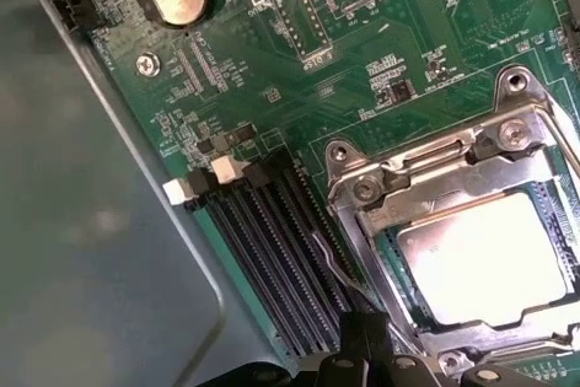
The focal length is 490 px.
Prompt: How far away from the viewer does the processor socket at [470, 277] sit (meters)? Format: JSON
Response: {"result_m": 0.151}

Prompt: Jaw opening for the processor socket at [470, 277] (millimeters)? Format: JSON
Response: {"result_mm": 43}

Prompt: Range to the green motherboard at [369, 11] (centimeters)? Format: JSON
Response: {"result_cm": 13.7}

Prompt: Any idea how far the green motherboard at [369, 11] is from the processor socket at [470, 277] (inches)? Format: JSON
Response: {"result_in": 3.4}

